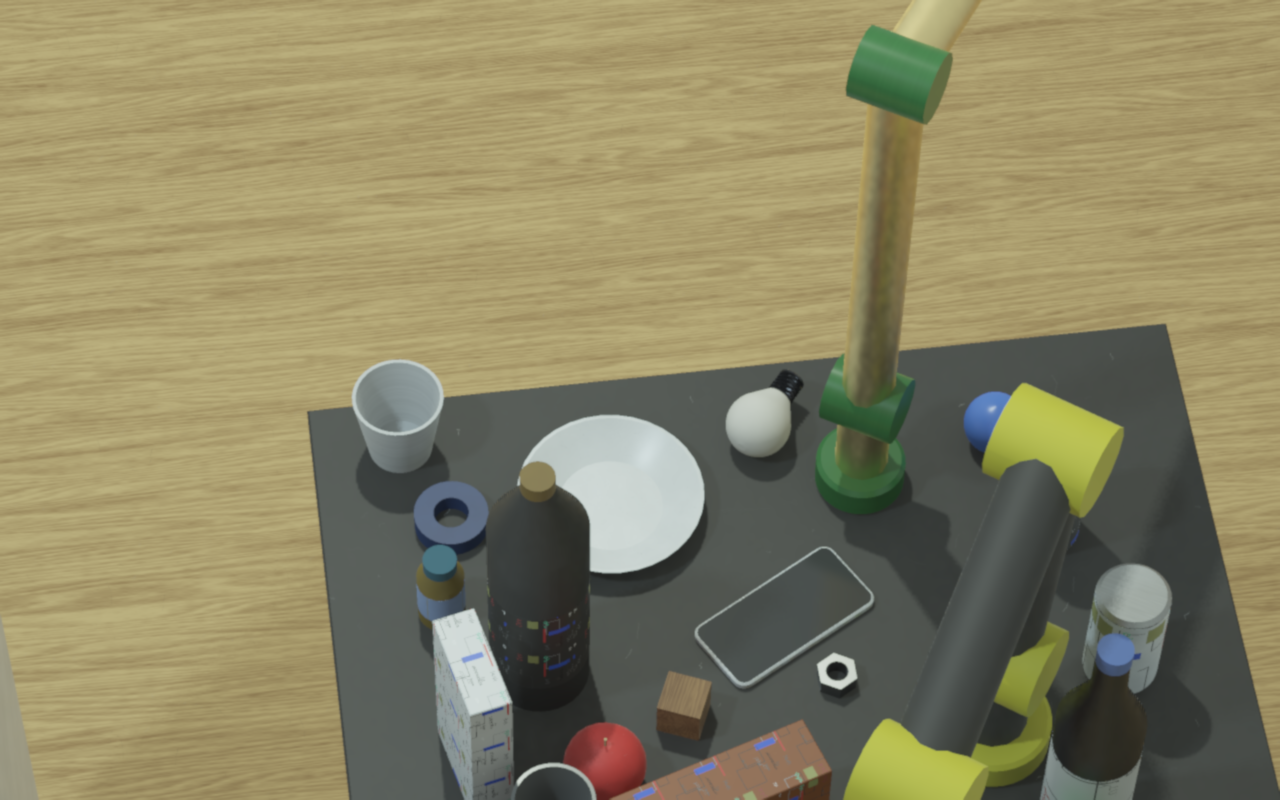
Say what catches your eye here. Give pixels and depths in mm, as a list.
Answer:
- phone (784, 617): 3904 mm
- bottle (440, 585): 3845 mm

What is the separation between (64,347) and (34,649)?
400 mm

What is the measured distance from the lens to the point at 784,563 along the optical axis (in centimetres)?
394.5

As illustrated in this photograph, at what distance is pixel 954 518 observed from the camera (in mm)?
3974

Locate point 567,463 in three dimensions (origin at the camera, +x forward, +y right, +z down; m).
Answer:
(3.991, -0.066, 0.058)

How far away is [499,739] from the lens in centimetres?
368.8

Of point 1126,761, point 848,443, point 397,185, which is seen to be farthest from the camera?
point 397,185

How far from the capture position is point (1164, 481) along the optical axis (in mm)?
4000

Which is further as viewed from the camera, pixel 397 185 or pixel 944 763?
pixel 397 185

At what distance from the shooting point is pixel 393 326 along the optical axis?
5031 millimetres

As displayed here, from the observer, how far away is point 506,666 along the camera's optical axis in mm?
3811

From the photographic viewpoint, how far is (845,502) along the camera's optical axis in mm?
3959

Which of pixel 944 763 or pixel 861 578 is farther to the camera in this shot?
pixel 861 578

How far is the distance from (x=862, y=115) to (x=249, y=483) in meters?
0.875

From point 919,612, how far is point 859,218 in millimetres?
437

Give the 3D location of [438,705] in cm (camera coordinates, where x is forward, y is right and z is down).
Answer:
(379.6, -17.4, 26.4)

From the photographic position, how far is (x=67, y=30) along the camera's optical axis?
17.278 feet

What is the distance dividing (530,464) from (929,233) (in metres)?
1.566
